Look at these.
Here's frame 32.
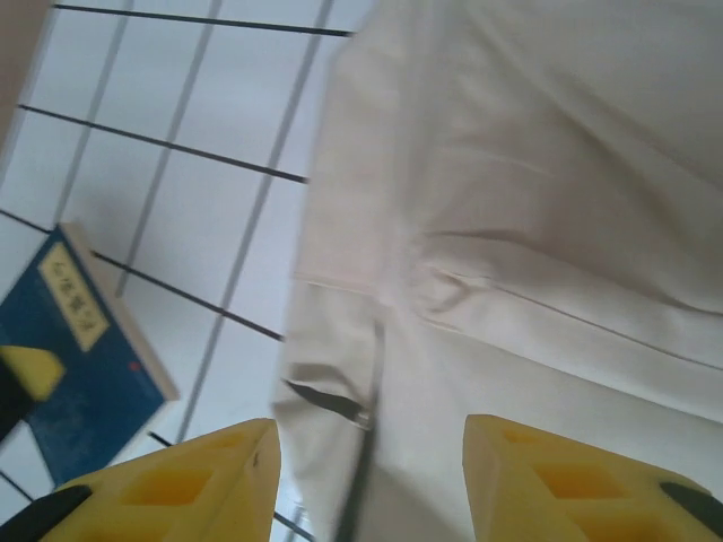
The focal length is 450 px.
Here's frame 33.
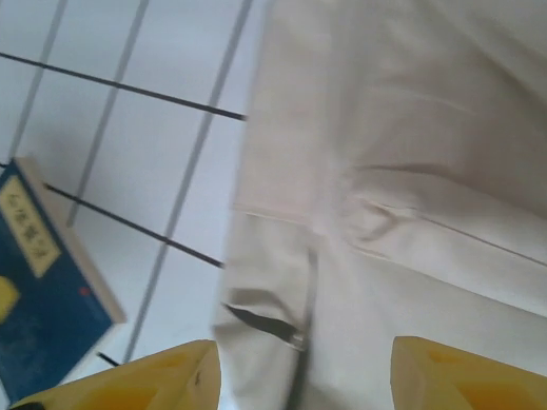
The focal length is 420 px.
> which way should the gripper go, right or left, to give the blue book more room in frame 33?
right
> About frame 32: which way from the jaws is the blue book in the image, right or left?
left
